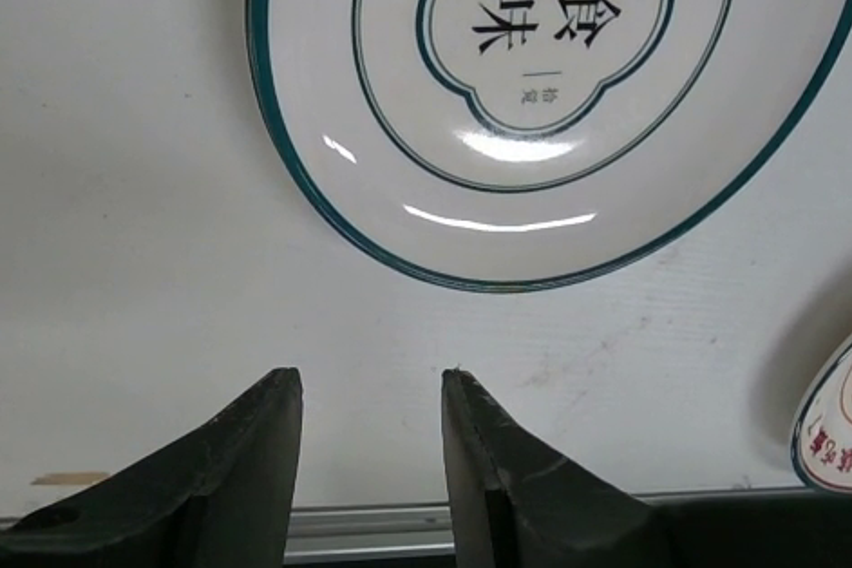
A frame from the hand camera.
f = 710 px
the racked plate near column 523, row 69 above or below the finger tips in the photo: Above.
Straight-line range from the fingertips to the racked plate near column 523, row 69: 12 centimeters.
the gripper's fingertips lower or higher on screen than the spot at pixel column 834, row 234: Lower.
